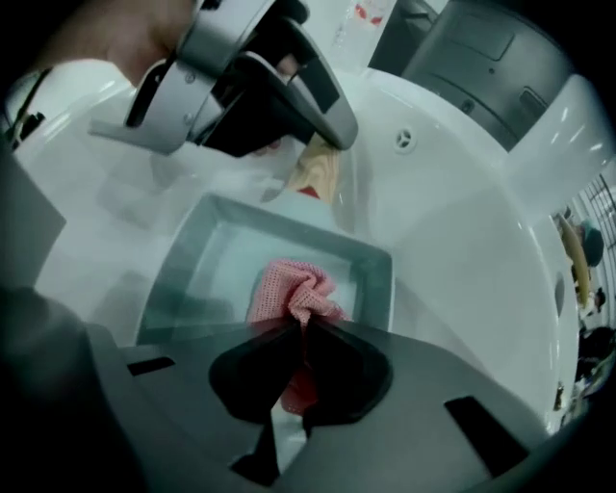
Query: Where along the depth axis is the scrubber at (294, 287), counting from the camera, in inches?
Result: around 4.3 in
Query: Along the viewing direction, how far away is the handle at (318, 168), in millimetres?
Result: around 105 mm
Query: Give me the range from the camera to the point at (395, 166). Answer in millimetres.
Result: around 117 mm
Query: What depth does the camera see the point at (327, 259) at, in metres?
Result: around 0.126 m
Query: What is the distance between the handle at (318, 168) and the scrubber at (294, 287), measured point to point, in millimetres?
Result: around 94 mm
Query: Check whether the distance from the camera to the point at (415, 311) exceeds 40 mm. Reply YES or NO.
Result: YES
